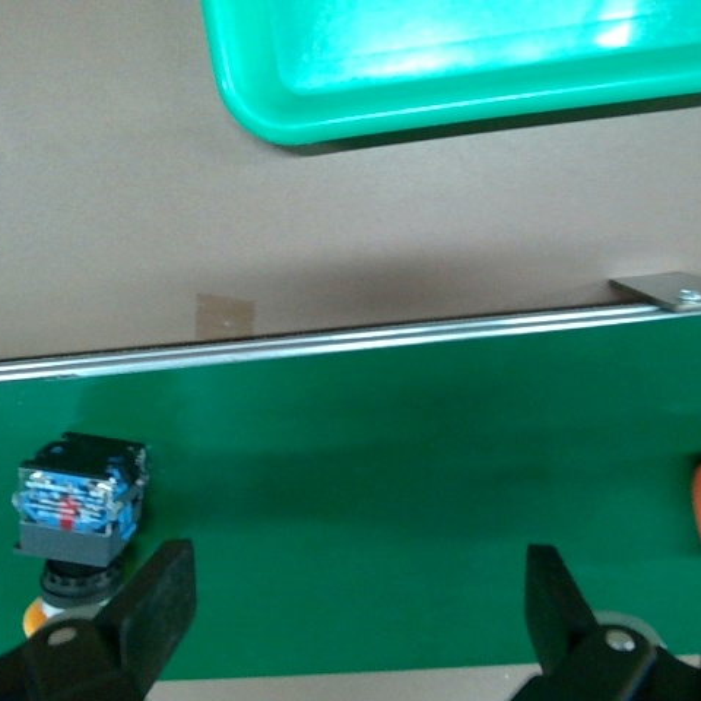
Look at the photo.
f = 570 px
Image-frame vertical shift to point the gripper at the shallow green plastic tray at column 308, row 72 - up
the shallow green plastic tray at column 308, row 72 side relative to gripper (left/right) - left
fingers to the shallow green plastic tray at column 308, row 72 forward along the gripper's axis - 4.1 inches
